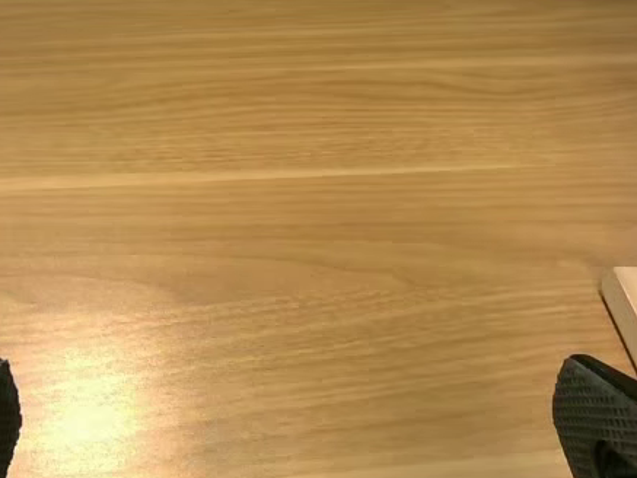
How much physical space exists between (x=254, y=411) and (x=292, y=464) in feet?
0.078

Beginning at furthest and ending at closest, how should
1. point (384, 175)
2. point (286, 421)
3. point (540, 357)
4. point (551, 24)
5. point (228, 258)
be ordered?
point (551, 24) → point (384, 175) → point (228, 258) → point (540, 357) → point (286, 421)

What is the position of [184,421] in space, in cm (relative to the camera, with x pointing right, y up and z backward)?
(-5.0, -6.8, -21.5)

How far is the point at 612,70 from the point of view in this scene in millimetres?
414

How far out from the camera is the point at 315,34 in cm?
41.9

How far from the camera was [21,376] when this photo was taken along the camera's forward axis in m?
0.220

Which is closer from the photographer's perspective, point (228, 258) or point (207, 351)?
point (207, 351)

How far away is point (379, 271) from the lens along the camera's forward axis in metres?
0.272

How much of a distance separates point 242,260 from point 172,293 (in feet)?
0.119

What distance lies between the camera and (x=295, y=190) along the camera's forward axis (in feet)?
0.998

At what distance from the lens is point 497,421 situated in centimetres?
22.7

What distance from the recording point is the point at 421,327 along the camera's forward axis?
25.3 centimetres

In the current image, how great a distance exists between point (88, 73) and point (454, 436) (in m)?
0.308

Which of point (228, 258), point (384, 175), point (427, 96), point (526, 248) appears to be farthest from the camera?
point (427, 96)

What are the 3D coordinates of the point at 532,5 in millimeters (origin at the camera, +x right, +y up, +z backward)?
(182, 199, -480)

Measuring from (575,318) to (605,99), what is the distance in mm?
194

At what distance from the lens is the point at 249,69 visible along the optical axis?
1.247 feet

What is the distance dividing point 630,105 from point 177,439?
13.82 inches

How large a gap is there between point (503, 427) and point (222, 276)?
0.131 meters

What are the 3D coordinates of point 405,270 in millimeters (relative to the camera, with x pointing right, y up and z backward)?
(41, -14, -274)

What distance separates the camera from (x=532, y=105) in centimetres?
37.6

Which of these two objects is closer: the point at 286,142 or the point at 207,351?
the point at 207,351

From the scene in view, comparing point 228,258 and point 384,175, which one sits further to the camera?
point 384,175
